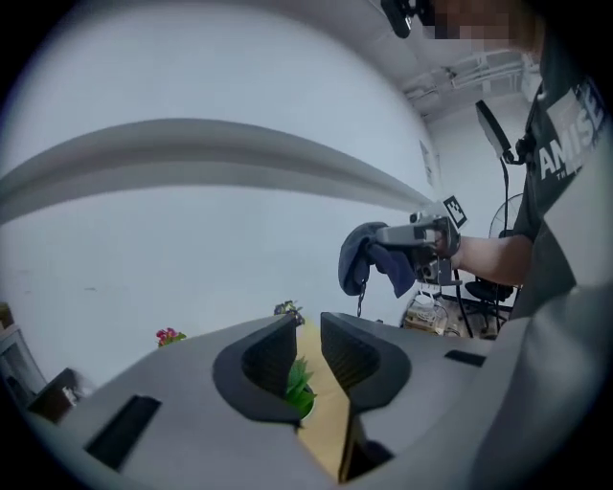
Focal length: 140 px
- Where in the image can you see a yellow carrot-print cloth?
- not in view
